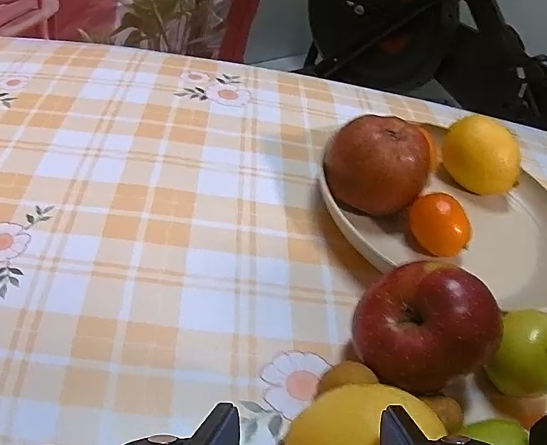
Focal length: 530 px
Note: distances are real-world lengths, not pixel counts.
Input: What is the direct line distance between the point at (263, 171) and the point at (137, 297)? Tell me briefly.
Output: 13.9 cm or so.
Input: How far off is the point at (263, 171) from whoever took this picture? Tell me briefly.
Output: Roughly 36.0 cm from the viewpoint.
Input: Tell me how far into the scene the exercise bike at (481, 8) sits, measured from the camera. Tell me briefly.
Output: 116.6 cm.
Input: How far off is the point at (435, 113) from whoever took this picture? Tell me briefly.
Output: The depth is 50.6 cm.
